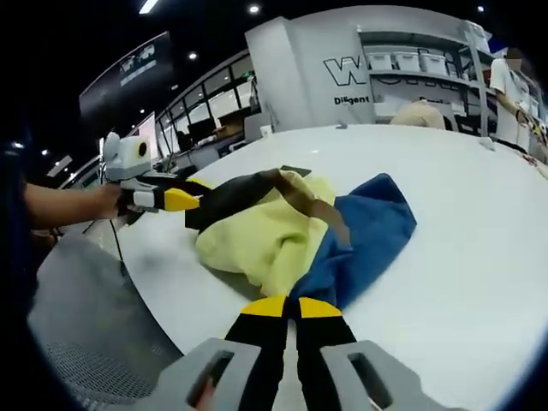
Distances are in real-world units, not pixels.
Query: distance the spot at <410, 159> and the spot at <280, 77>
Result: That's roughly 2.61 metres.
Query: How far back from the lens is the spot at <280, 77>?
Result: 2.13 metres from the camera.
Query: Estimate the real-world distance between the spot at <223, 88> and the spot at <425, 312>.
Result: roughly 4.70 metres
Query: Give me the depth of the spot at <339, 106>.
Result: Estimated at 2.27 metres.
Query: Which is the closer of the two, the spot at <193, 168> or the spot at <223, 88>?
Result: Should be the spot at <193, 168>.
Query: 0.3 metres: is the spot at <378, 157> farther than that from the camera?
Result: yes
Query: Determine whether the spot at <410, 159> is located at a distance greater than 0.28 metres from the camera.
Result: yes
